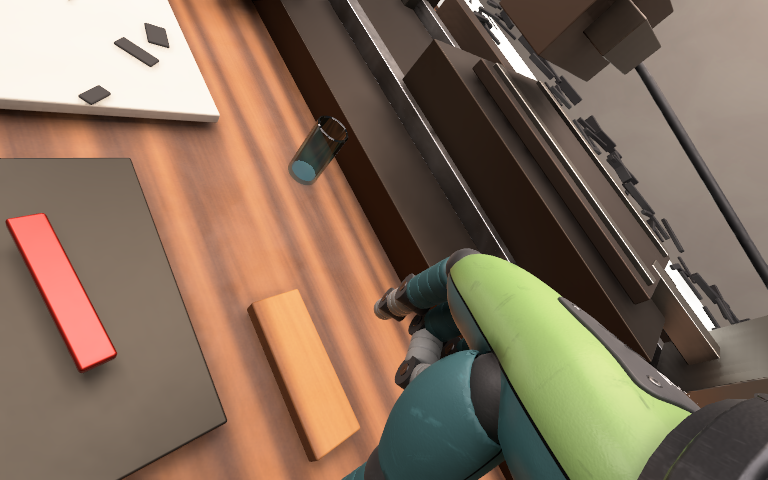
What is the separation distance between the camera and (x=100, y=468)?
19.4cm

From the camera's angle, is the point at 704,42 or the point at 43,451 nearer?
the point at 43,451

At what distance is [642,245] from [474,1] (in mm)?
987

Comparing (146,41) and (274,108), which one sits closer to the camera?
(146,41)

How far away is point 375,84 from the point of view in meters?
0.529

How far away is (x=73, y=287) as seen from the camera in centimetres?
20.7

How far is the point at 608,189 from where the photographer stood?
1.755ft

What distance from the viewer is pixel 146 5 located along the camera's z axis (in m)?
0.378

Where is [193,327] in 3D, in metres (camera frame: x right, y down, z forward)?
(-0.144, 0.066, 0.271)

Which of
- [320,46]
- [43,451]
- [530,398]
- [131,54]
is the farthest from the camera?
[320,46]

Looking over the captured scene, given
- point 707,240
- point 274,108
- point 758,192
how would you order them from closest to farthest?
point 274,108 → point 758,192 → point 707,240

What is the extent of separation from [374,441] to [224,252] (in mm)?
211

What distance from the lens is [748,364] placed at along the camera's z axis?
1.292 feet

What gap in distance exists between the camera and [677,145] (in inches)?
71.22

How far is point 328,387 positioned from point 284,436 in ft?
0.154

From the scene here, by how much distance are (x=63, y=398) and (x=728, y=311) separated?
1336 millimetres

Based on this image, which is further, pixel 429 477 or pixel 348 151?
pixel 348 151

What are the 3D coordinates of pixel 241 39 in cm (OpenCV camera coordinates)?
(-19.0, -26.7, 47.7)

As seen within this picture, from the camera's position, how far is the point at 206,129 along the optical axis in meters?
0.370

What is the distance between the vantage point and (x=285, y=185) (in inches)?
15.58

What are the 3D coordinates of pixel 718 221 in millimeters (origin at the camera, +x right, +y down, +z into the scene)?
(1639, -91, 1754)

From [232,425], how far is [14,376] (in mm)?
125

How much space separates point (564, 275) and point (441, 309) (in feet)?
0.997
